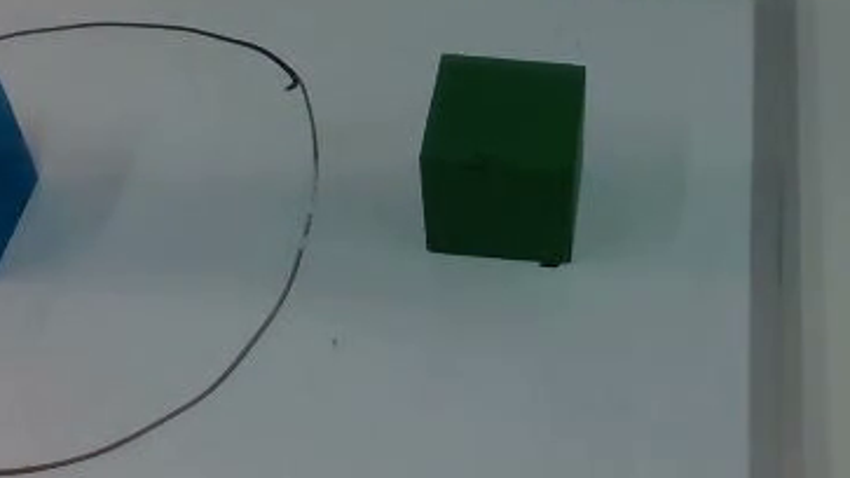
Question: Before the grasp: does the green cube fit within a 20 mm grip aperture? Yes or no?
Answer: no

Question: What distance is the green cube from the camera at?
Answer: Looks like 449 mm.

